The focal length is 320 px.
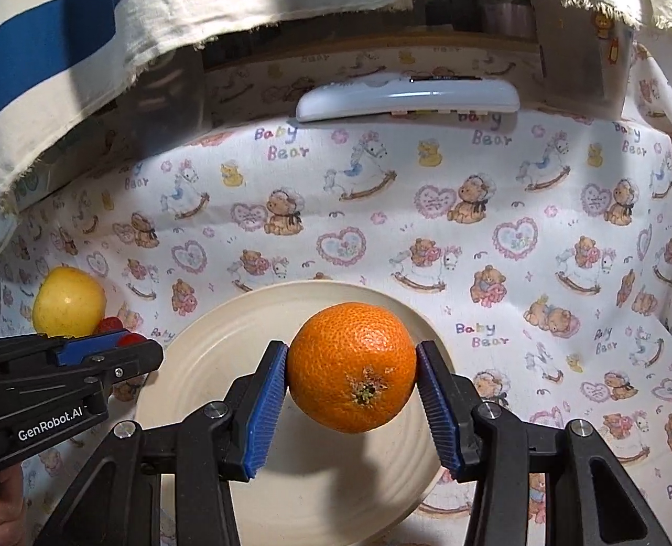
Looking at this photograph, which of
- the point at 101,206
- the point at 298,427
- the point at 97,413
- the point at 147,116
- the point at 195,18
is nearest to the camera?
the point at 97,413

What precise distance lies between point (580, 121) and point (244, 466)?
10.21 inches

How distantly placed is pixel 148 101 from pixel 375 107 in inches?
6.90

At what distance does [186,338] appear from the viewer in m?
0.215

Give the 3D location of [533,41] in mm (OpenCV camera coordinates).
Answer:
(210, -250, 229)

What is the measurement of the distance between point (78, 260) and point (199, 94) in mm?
229

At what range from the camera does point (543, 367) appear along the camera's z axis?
7.01 inches

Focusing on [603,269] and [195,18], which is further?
[603,269]

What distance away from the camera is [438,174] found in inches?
7.58

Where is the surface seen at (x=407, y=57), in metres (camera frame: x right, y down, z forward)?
(0.066, -0.206, 0.253)

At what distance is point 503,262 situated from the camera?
0.721ft

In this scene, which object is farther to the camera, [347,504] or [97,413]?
[347,504]

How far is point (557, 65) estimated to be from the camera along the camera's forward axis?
16.6 centimetres

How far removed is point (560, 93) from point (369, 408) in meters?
0.260

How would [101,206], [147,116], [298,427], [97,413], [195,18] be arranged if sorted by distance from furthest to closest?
[101,206] > [147,116] > [298,427] > [195,18] > [97,413]

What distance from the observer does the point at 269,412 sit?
90mm

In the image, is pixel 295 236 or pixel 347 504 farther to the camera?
pixel 295 236

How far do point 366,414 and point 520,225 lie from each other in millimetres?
182

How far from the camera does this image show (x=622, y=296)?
18.5 centimetres

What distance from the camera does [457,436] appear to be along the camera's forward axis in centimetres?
7.0

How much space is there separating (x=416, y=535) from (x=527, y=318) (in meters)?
0.183

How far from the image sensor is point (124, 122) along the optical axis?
0.210m

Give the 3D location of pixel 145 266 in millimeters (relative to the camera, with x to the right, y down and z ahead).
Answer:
(-181, -5, 268)
